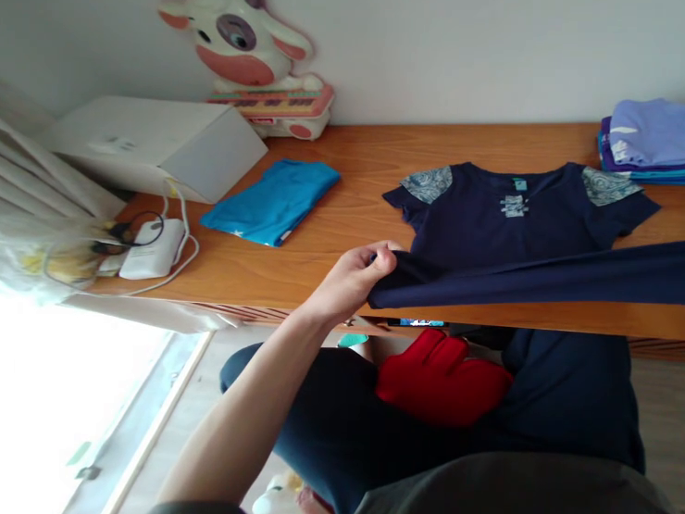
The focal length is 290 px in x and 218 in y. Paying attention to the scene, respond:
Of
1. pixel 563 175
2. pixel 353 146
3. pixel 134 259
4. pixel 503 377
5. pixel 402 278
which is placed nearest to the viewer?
pixel 402 278

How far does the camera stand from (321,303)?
0.289 meters

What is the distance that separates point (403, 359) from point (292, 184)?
1.777 feet

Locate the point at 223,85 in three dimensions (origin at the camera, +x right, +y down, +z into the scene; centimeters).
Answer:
(-23.9, -48.3, 71.6)

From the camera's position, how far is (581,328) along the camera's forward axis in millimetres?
321

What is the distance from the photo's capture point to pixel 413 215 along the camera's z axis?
504 millimetres

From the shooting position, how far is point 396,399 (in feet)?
1.788

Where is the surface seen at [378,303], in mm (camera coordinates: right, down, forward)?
(36, 61, 284)

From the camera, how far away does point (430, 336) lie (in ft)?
2.127

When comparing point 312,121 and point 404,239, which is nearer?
point 404,239

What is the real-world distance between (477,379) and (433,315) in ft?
0.884

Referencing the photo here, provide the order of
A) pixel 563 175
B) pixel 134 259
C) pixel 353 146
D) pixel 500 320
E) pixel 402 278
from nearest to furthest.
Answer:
pixel 402 278, pixel 500 320, pixel 563 175, pixel 134 259, pixel 353 146

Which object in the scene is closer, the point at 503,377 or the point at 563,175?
the point at 563,175

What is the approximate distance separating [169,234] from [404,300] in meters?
0.502

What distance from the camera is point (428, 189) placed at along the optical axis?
52.4 centimetres

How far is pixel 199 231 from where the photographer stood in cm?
65.8

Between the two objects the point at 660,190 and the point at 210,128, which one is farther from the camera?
the point at 210,128

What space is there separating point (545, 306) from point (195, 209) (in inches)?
26.62

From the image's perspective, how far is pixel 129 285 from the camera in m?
0.655

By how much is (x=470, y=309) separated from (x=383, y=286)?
0.173 m

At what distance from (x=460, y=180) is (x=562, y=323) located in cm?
37.6

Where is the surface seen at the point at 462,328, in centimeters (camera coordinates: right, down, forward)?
(27.8, 22.4, 62.6)

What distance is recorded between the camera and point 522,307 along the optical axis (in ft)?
1.103
